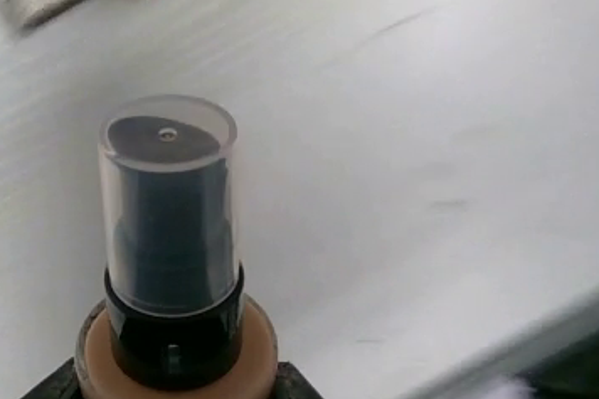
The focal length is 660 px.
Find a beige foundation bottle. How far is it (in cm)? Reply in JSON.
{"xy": [175, 352], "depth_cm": 11.0}
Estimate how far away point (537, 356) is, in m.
0.29
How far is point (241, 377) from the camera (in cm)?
11.9
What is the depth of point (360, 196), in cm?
22.7
